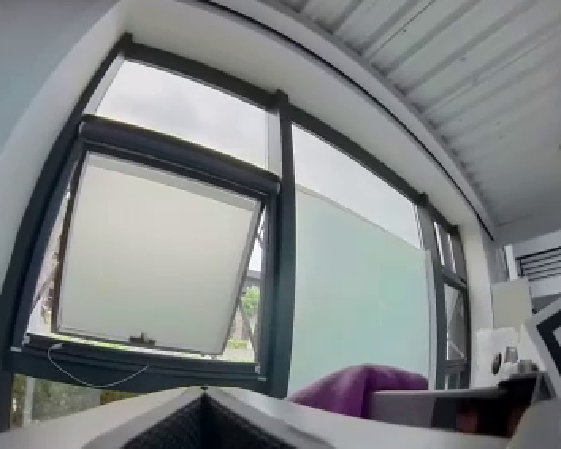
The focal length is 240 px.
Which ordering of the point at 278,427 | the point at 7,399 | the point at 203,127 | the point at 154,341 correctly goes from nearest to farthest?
the point at 278,427
the point at 7,399
the point at 154,341
the point at 203,127

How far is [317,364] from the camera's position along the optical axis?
0.987 metres

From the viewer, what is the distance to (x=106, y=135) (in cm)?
68.9

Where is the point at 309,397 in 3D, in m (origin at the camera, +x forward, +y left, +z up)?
(0.151, -0.029, -0.121)

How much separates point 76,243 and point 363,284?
1.442m

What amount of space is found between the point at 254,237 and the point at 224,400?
40.19 inches

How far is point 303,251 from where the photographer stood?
1150 mm

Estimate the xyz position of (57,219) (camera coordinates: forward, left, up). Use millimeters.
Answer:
(532, 663, 47)

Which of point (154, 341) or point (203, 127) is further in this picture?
point (203, 127)

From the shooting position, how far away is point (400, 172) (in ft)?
7.036

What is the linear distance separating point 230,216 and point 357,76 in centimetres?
120.2

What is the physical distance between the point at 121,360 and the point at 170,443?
2.087 feet

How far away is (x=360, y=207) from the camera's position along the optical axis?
5.483ft

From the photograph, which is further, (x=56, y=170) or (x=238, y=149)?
(x=238, y=149)

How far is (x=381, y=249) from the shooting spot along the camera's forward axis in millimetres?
1614

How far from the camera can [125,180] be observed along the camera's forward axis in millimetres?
811

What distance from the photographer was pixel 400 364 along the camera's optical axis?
1.426 m

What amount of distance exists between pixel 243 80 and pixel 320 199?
31.77 inches

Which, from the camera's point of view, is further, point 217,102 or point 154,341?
point 217,102

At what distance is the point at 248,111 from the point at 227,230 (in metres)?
0.741

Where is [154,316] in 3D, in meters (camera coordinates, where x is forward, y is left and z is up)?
(0.842, 0.508, -0.376)

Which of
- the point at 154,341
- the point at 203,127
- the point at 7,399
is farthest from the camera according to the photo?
the point at 203,127

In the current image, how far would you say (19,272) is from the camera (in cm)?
37.5
